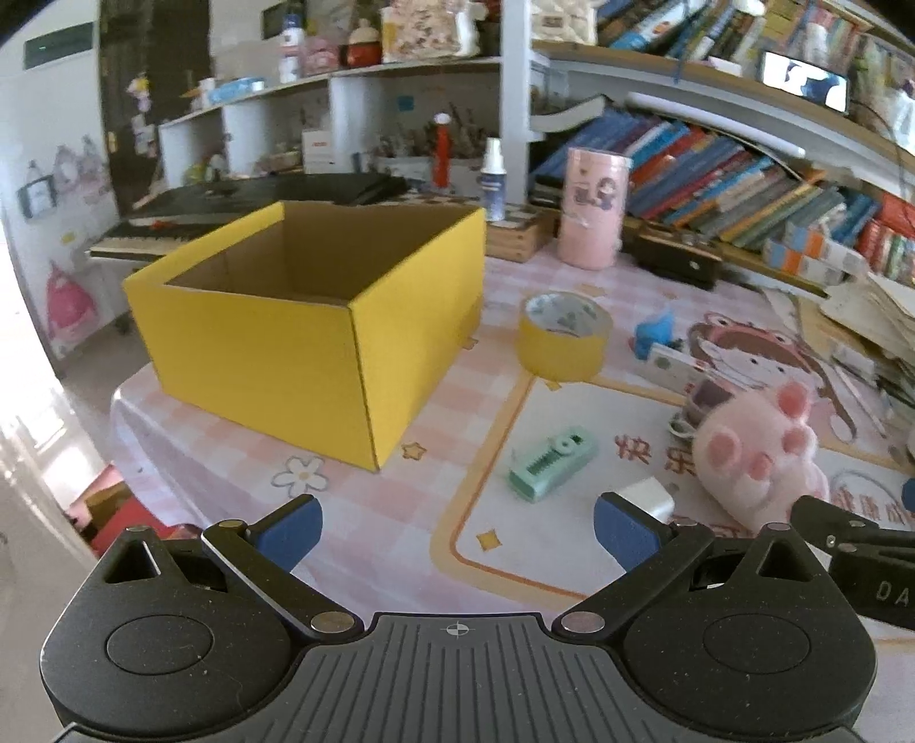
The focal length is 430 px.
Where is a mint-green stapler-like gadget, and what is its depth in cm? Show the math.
Position in the image: (552, 466)
Edges: (540, 443), (565, 481)
Size in pixels = sqrt((565 - 540)**2 + (481 - 443)**2) = 45 px
Real size ~ 2.9 cm
Depth = focal length * real size / size in pixels = 430 * 2.9 / 45 = 27.7 cm
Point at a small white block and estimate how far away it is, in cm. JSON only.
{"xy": [649, 495], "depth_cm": 22.0}
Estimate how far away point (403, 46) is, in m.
0.535
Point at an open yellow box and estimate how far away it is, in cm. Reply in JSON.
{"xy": [321, 320], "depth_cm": 20.3}
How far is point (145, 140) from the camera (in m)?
1.290
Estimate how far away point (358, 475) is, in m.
0.266
